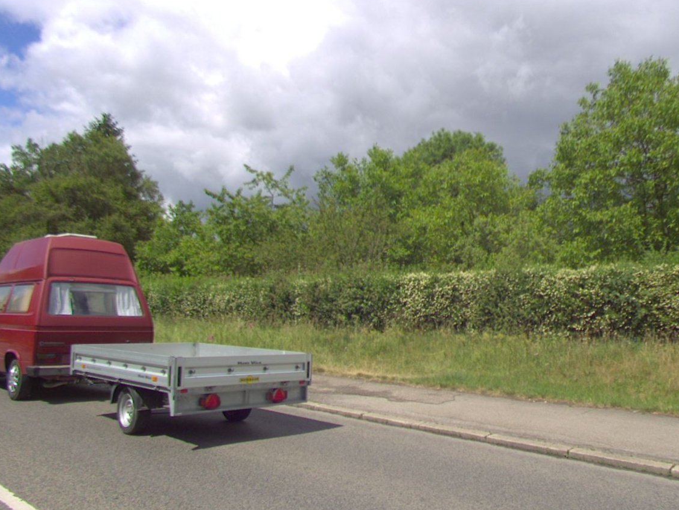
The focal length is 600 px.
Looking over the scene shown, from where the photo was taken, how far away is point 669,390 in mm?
9257

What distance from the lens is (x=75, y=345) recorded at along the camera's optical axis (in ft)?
27.1

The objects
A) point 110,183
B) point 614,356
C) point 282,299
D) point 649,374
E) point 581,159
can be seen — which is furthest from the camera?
point 110,183

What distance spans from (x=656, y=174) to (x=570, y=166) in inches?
110

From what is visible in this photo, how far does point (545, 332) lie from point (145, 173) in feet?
142

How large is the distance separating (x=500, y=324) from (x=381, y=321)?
3.83m

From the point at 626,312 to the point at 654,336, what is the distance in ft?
2.28

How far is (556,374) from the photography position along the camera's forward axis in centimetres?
1090

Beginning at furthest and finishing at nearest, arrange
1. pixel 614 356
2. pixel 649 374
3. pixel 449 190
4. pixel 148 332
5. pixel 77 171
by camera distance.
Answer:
pixel 77 171, pixel 449 190, pixel 614 356, pixel 649 374, pixel 148 332

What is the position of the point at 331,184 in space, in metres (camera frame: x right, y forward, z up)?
(-0.29, 28.40, 3.15)

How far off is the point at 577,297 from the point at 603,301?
1.86 ft

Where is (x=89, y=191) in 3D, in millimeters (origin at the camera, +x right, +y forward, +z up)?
(-13532, 35240, 3339)

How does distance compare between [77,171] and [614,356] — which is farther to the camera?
[77,171]

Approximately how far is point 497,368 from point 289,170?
1686 centimetres

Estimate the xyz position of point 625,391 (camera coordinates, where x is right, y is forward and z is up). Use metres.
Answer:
(4.81, 9.54, -2.22)

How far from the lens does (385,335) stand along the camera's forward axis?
15.2 metres

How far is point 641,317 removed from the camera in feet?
36.9

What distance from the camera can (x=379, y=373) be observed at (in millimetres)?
12825

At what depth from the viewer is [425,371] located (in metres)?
12.8

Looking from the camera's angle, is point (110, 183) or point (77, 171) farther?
point (77, 171)

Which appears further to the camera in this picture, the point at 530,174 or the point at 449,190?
the point at 449,190

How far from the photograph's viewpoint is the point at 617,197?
56.1 ft

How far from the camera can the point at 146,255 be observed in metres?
9.49
